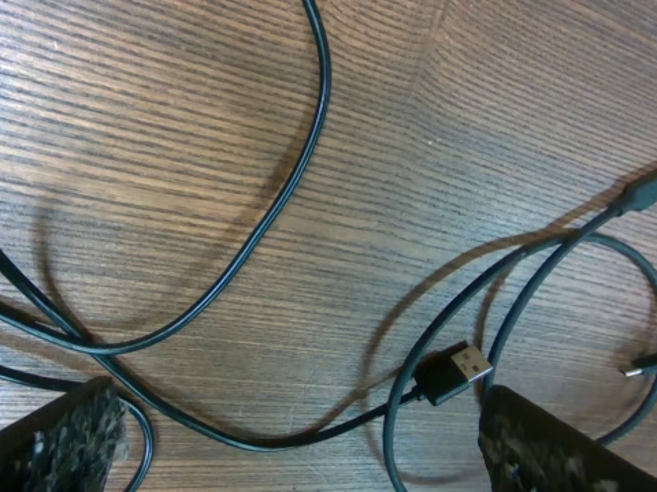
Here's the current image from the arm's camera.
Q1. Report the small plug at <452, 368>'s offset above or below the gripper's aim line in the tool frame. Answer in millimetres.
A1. 47 down

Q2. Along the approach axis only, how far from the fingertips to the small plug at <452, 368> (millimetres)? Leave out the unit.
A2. 64

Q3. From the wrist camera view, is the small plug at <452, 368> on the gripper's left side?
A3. No

